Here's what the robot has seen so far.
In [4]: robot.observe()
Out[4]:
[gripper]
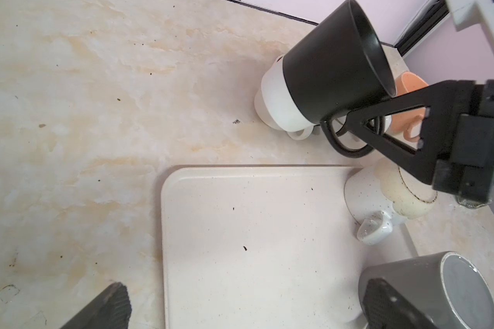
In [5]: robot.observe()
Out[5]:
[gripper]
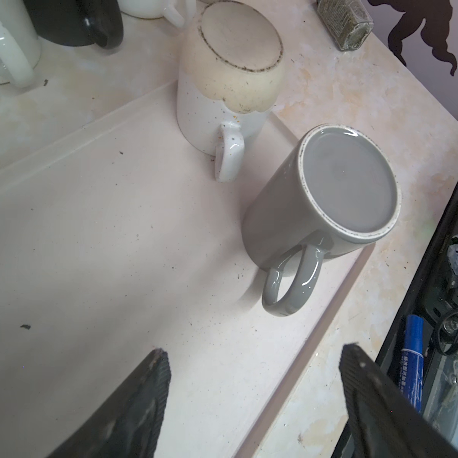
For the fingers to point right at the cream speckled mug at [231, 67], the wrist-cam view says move up.
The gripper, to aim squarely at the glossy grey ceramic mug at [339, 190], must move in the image up.
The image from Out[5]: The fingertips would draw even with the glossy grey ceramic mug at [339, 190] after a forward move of 8.2 cm.
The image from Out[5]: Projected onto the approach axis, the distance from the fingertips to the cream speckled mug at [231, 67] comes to 14.6 cm.
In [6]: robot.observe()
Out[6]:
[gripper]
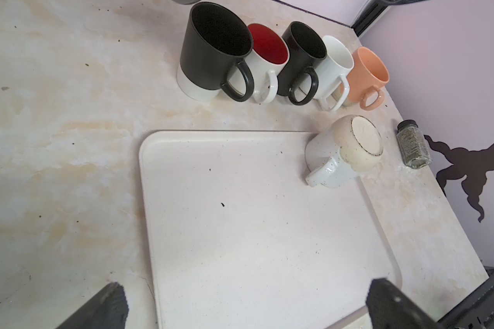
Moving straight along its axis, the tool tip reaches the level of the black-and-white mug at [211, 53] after 27.0 cm.
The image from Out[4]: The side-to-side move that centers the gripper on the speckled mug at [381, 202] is 18.9 cm right.
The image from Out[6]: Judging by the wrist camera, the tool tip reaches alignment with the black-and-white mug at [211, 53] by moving up.
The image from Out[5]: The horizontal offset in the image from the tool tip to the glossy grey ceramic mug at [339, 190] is 5.3 cm right.
